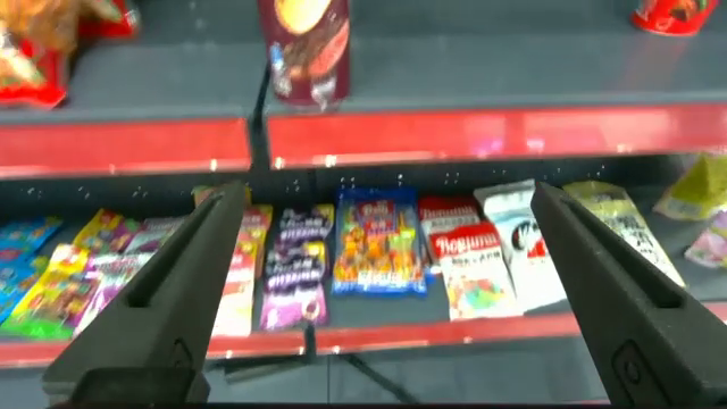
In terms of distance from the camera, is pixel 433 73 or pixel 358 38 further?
pixel 358 38

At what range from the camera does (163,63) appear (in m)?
0.361

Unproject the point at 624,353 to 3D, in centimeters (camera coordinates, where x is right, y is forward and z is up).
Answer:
(5.8, 8.2, -3.1)

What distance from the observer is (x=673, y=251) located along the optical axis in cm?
70.7

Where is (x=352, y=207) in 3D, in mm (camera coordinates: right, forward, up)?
(-17, 713, 7)

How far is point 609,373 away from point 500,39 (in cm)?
38.5

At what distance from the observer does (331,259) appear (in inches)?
26.44

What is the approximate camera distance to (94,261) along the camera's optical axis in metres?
0.659

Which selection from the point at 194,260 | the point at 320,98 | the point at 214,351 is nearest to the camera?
the point at 194,260

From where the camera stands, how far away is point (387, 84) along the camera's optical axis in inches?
12.73

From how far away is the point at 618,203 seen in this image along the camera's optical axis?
74.6 cm

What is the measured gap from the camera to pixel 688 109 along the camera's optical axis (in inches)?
12.24

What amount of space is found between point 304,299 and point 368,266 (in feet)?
0.389

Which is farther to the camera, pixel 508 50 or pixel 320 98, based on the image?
pixel 508 50

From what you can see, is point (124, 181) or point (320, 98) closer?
point (320, 98)

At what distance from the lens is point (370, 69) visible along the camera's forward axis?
344mm

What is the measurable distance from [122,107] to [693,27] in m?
0.567

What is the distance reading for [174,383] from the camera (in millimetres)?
62

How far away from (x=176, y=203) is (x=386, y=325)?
0.494m

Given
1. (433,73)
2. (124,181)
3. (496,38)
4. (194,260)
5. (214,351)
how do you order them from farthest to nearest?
(124,181) → (214,351) → (496,38) → (433,73) → (194,260)

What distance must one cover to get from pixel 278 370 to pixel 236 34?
779 millimetres

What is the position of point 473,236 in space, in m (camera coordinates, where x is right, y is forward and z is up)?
(0.198, 0.663, -0.046)

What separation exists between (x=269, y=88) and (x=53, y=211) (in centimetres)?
71.3
